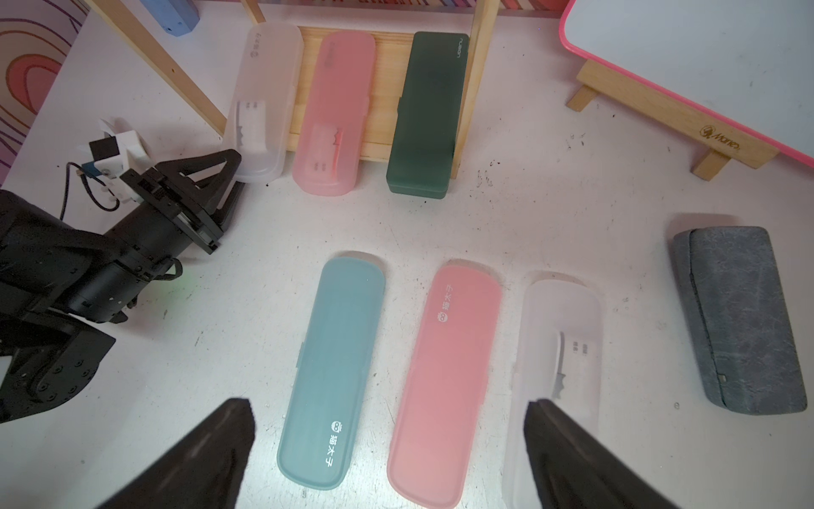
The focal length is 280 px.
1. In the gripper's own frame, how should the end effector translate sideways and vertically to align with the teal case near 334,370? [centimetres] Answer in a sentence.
The alignment correction needed for the teal case near 334,370 in the tool frame is 6.3 cm left and 14.6 cm down.
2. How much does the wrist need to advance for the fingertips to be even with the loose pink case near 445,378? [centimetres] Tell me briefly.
14.3 cm or so.
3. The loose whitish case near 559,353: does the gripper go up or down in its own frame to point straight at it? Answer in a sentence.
For pointing at the loose whitish case near 559,353, the required vertical shift in the gripper's own frame is down.
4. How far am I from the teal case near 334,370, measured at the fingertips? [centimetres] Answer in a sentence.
That's about 22.0 cm.
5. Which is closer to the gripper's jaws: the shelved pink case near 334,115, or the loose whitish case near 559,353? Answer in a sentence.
It's the loose whitish case that's closer.
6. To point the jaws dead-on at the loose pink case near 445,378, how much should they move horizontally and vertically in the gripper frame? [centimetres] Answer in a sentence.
To center the loose pink case near 445,378 on the tool axis, the gripper moves 5.1 cm right and 14.6 cm down.
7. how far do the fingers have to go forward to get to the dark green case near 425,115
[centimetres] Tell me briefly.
29.7 cm ahead.
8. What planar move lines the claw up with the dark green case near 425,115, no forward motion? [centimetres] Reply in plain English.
Needs 3.4 cm right and 7.5 cm up to point at the dark green case near 425,115.
